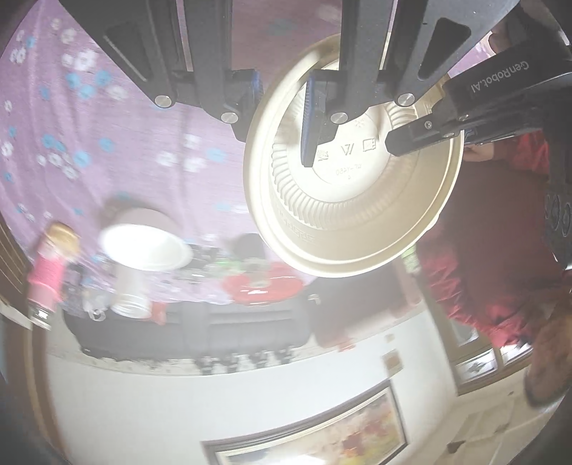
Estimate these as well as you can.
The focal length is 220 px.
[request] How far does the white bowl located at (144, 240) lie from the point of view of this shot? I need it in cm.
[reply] about 31.9 cm
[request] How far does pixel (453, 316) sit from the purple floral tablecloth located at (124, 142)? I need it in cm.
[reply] about 74.5 cm
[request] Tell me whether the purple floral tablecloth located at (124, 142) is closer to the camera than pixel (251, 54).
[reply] nope
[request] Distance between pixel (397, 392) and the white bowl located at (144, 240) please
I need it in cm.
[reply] about 265.2 cm
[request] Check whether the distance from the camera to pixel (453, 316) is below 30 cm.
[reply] nope
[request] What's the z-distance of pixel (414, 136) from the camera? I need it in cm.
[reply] about 11.1 cm
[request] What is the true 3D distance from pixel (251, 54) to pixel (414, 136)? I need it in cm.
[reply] about 17.0 cm
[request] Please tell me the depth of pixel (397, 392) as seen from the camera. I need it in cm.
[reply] about 159.8 cm
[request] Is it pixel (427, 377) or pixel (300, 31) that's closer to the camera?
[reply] pixel (300, 31)
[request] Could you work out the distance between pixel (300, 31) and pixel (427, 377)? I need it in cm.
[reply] about 328.4 cm
